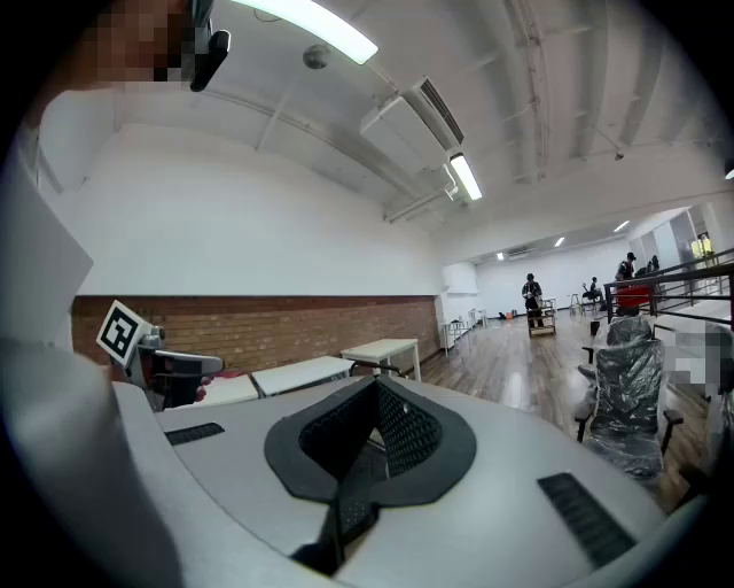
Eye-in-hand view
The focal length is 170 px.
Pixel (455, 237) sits 3.78 metres from the camera.
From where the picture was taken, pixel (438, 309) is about 4.08 metres away.
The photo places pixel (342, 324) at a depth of 2.10 metres.
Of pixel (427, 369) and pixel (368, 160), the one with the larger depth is pixel (427, 369).
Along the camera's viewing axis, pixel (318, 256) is 1.84 metres out.
